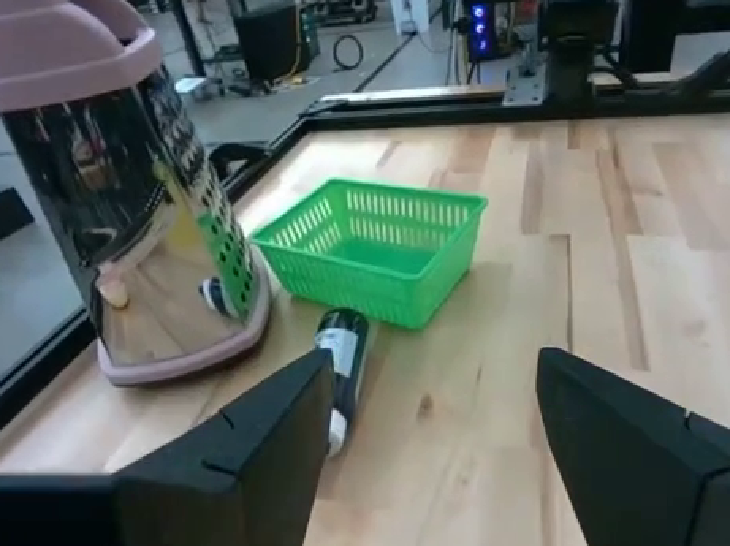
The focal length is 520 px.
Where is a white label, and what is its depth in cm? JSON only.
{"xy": [333, 337], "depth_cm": 31.8}
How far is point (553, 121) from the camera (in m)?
0.652
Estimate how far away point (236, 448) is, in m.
0.064
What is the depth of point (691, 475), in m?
0.061
